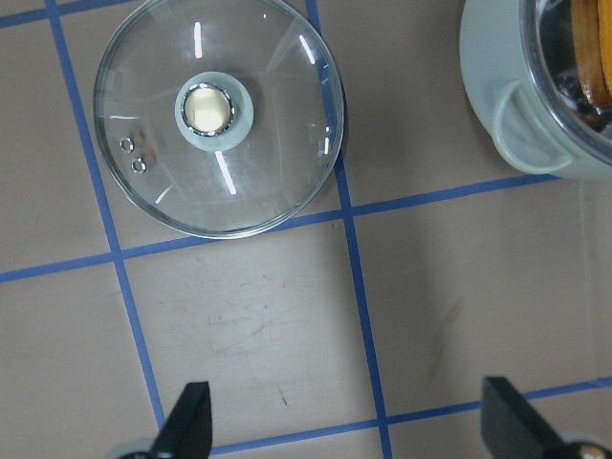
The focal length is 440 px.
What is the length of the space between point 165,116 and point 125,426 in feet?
1.132

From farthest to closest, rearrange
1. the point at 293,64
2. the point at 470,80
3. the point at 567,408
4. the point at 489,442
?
the point at 567,408
the point at 293,64
the point at 470,80
the point at 489,442

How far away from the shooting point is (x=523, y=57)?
1.005ft

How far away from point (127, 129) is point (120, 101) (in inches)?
1.04

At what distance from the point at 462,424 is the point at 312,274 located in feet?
0.803

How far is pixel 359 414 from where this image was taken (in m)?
0.495

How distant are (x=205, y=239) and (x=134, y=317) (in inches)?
4.57

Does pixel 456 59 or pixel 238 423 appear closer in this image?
pixel 456 59

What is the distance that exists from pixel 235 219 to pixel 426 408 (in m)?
0.299

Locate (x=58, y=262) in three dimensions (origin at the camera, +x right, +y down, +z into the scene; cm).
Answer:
(-26.0, 3.5, 45.7)

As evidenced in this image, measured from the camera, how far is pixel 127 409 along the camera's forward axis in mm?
491

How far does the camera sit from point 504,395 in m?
0.130

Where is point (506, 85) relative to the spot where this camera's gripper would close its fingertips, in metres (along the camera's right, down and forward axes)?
(0.132, -0.164, 0.164)

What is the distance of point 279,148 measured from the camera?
43.7 cm

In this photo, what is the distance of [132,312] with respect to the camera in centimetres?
46.9

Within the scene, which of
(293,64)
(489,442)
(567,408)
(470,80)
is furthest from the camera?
(567,408)

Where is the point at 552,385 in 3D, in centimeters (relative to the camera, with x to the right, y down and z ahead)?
(26.9, 17.5, 49.1)

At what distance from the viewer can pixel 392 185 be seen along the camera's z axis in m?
0.445

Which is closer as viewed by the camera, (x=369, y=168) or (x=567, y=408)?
(x=369, y=168)

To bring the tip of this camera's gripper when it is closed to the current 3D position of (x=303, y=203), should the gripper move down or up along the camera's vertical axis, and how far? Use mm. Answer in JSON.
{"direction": "up", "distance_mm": 84}

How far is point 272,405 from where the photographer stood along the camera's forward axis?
492 millimetres

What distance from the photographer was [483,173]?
444 millimetres

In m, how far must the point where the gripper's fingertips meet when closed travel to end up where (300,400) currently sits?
0.357

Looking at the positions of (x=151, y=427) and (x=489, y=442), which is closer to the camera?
(x=489, y=442)

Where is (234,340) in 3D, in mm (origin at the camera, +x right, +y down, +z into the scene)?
(-81, 121, 477)

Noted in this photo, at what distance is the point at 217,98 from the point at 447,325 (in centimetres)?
32.8

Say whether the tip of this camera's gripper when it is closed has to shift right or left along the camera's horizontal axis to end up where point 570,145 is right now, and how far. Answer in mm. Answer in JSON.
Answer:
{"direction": "right", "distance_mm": 177}
